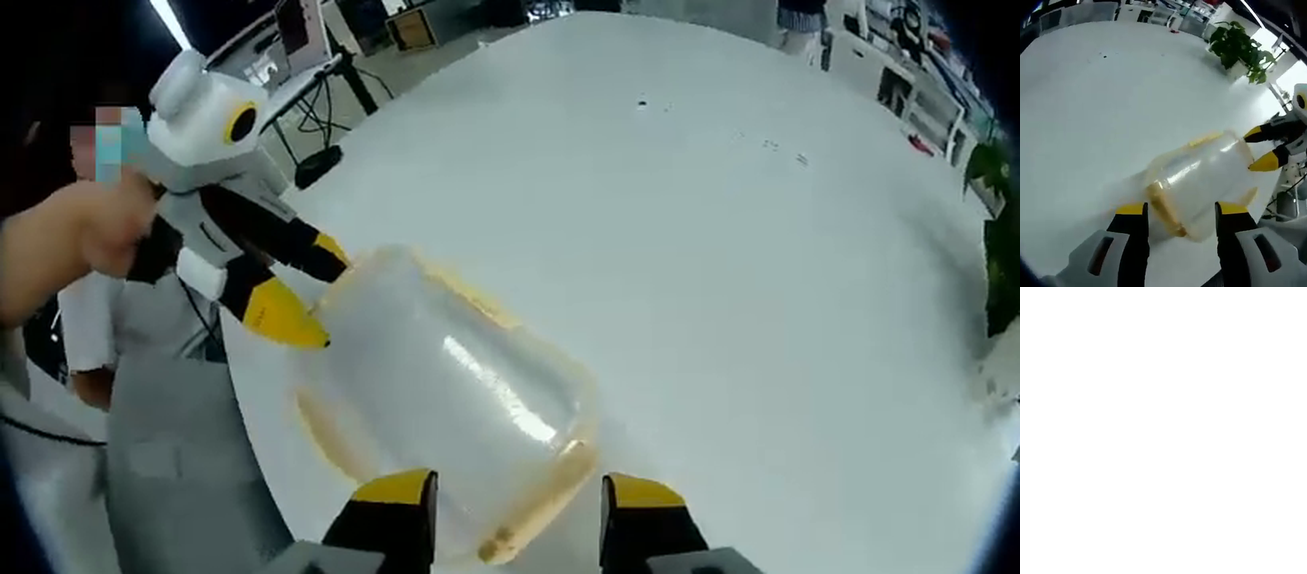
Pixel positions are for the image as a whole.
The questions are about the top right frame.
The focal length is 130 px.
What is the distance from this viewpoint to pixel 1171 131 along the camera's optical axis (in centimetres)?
24.1

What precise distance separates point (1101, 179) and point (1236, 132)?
1.151ft

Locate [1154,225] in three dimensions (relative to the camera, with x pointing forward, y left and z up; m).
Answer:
(0.158, 0.018, -0.118)

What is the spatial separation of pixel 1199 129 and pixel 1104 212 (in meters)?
0.241

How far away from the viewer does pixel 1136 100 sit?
0.245m

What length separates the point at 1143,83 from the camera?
27.4 centimetres

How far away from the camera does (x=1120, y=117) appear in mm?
216

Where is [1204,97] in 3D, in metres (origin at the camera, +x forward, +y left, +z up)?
(0.338, -0.115, 0.135)

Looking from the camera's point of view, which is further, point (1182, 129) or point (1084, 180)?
point (1182, 129)

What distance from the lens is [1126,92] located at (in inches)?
9.67

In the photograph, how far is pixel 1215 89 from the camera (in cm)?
38.9

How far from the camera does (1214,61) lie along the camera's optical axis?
0.566 meters

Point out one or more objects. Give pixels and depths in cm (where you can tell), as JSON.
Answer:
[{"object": "clear plastic food container", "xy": [1196, 176]}, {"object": "potted plant", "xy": [1238, 48], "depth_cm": 36.6}, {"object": "white table", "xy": [1083, 120], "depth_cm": 18.9}]

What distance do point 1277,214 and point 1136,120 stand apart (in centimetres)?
128.1

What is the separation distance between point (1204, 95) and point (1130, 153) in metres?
0.274

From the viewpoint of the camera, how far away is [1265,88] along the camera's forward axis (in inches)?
39.29

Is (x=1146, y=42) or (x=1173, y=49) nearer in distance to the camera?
(x=1146, y=42)

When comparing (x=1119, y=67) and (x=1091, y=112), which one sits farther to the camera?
(x=1119, y=67)
